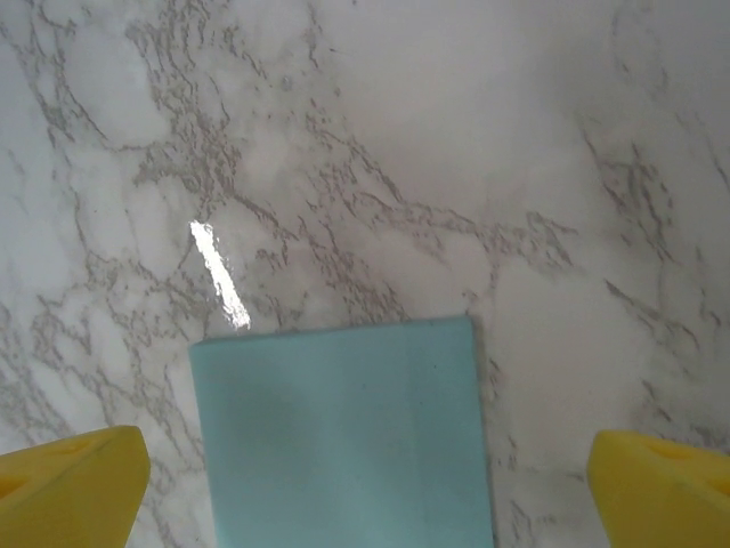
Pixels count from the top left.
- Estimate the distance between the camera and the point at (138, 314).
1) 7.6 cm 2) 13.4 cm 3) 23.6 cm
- 2
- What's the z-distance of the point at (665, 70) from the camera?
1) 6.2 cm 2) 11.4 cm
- 2
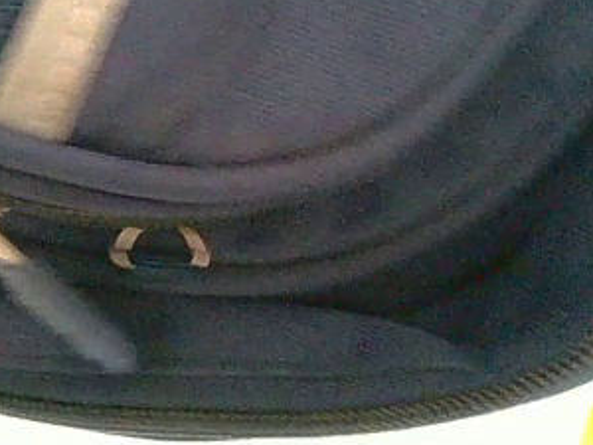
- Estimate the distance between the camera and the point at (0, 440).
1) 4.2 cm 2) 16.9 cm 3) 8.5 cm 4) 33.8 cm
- 2
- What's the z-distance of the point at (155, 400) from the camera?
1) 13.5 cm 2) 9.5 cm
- 1
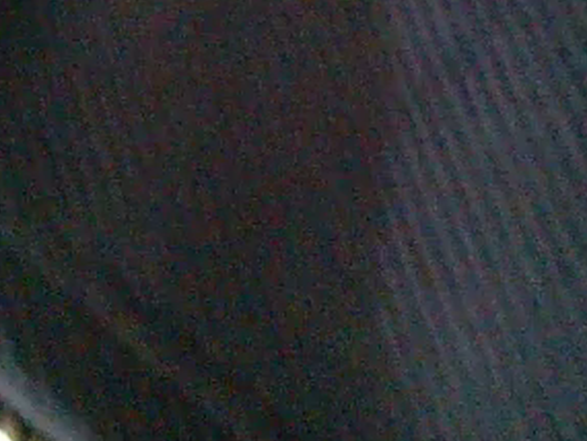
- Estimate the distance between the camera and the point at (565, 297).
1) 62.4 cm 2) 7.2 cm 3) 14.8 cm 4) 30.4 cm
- 2
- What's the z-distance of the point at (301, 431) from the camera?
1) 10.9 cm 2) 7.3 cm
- 2
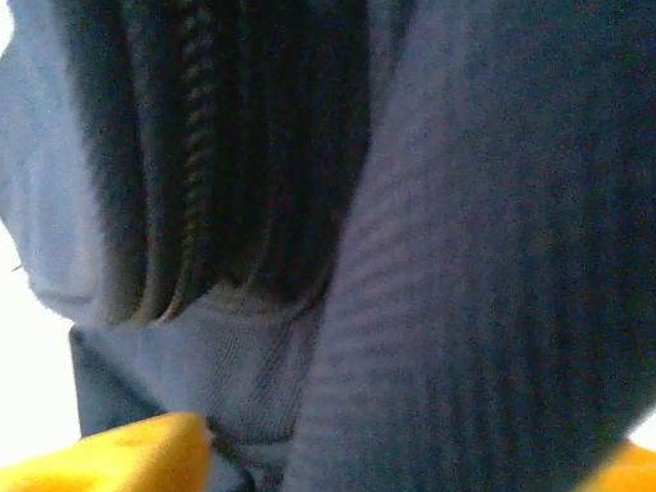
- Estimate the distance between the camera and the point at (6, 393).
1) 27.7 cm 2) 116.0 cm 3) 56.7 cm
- 3
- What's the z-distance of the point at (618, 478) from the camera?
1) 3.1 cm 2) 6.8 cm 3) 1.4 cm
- 2
